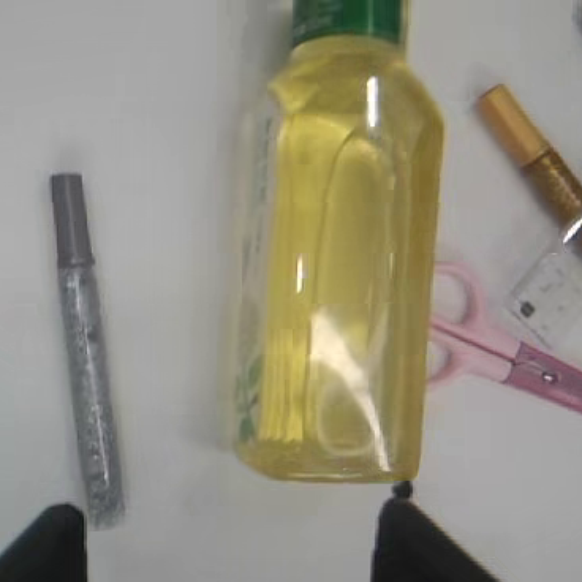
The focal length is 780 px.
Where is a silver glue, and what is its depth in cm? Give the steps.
Location: (86, 350)
Opposite edges: (64, 172), (107, 525)
Size in the image = √((107 - 64)² + (525 - 172)²) = 356 px
Real size ≈ 12.9 cm
Depth = focal length × real size / size in the image = 780 × 12.9 / 356 = 28.3 cm
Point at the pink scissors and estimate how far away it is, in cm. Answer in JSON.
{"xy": [533, 372], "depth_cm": 31.6}
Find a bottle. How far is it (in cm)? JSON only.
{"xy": [343, 271], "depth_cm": 24.9}
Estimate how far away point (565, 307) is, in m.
0.307
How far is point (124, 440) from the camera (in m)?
0.296
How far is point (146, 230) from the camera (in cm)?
29.3
